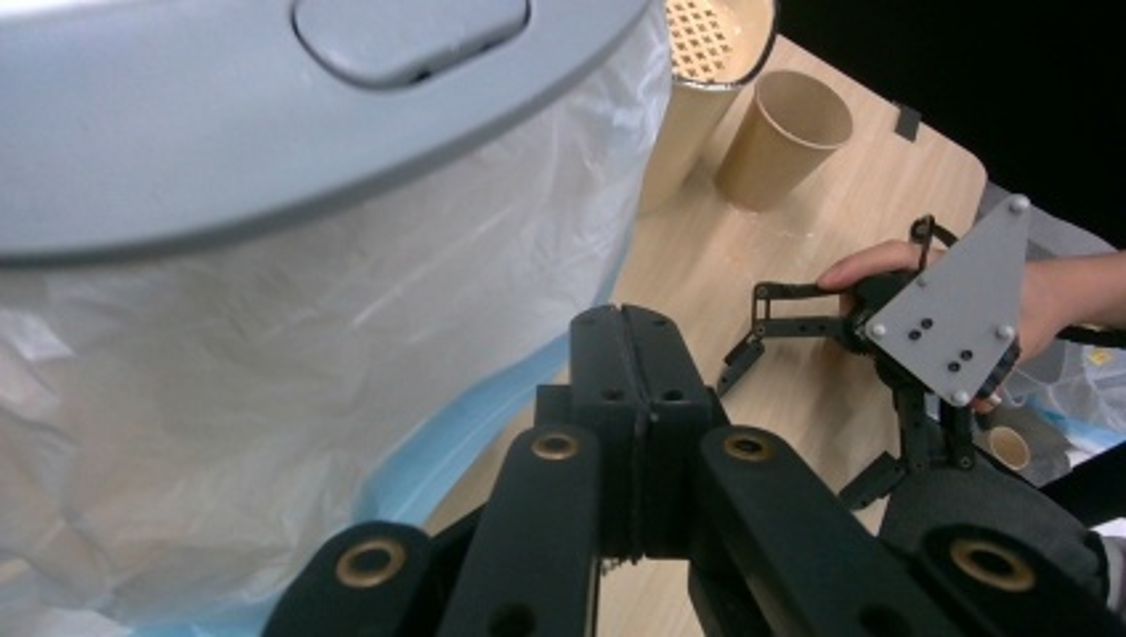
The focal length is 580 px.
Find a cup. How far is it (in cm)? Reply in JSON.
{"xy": [760, 152], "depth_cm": 39.1}
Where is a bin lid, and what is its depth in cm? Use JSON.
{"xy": [208, 120], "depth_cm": 7.8}
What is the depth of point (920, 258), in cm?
30.4
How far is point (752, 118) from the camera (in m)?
0.38
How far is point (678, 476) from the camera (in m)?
0.08
